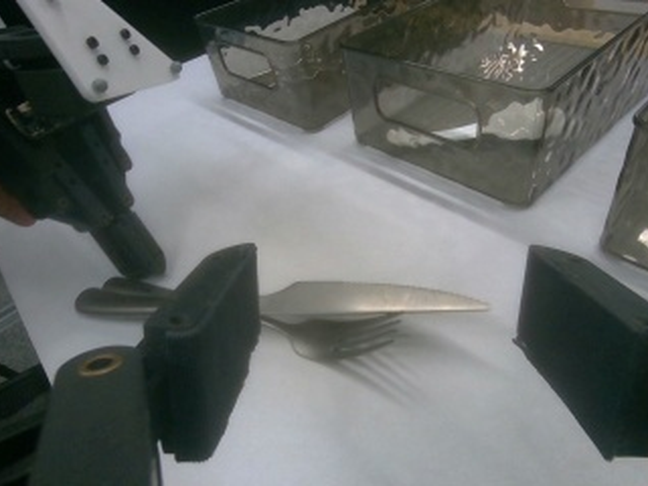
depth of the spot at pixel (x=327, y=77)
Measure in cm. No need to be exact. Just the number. 35
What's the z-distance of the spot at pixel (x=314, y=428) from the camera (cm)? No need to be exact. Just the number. 19
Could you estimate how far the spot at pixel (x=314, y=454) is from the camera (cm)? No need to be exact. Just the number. 18
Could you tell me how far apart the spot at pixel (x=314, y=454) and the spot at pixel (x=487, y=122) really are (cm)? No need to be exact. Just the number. 19
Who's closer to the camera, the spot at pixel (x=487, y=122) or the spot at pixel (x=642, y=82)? spot at pixel (x=487, y=122)
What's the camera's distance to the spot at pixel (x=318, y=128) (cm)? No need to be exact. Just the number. 38
